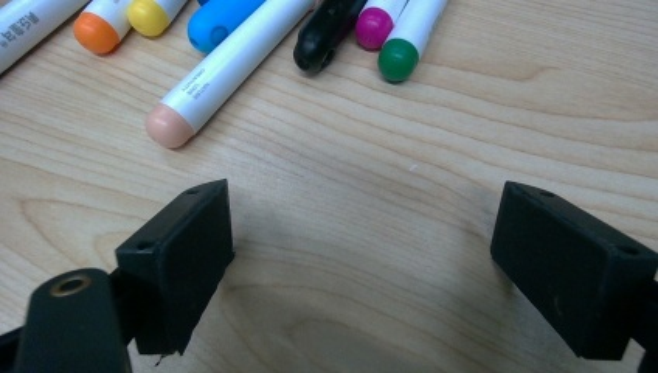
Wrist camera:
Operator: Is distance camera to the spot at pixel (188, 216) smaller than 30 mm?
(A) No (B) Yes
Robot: A
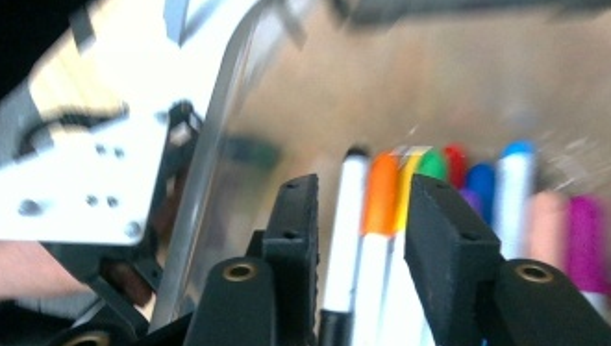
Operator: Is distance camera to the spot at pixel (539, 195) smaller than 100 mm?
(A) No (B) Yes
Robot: A
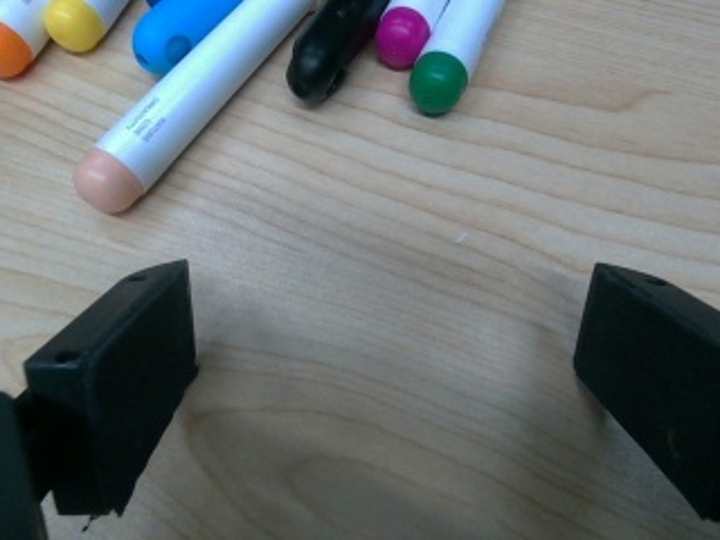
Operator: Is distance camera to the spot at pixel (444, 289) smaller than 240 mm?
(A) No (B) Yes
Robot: B
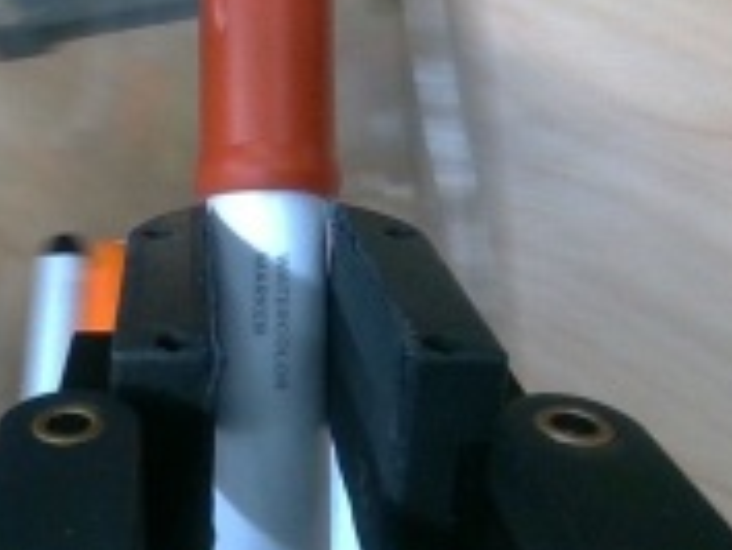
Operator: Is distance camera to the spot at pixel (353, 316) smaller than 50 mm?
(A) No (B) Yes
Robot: A
